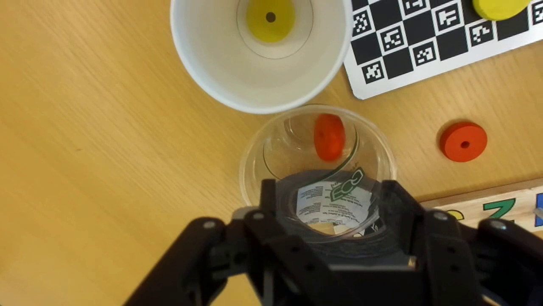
Roughly how far is the orange circle @ (329,136) from the yellow circle @ (260,24) in the actual scene? I need it in cm.
roughly 10.4 centimetres
How far is it from the spot at (47,216) over to the spot at (426,95)? I need it in cm.
roughly 43.0 centimetres
In this picture, how far from the camera is the orange circle @ (329,136)? I need it in cm.
roughly 25.2 centimetres
how far the spot at (194,207) from the spot at (277,144)
I need it in cm.
roughly 12.3 centimetres
Measure the spot at (201,232) to the spot at (43,190), straight line. I need it in cm.
roughly 33.7 centimetres
Tell me which of the spot at (67,197) and the yellow circle @ (260,24) sits nearer to the lens.
the yellow circle @ (260,24)
Camera-to-spot at (201,232) range? I need it in cm.
roughly 11.0 centimetres
Need depth of the spot at (277,144) from the camera. I need it in cm.
roughly 30.0 centimetres
